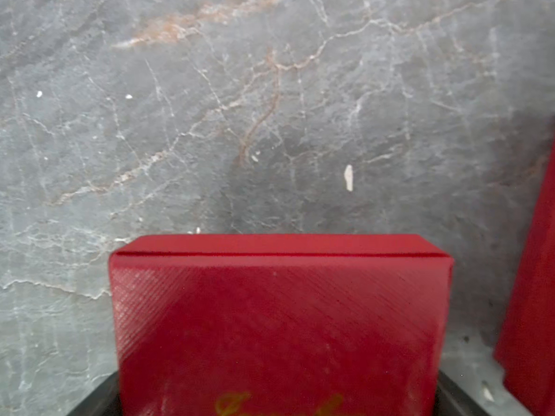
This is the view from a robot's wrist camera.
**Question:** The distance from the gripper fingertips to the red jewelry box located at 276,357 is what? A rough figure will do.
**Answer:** approx. 3 cm

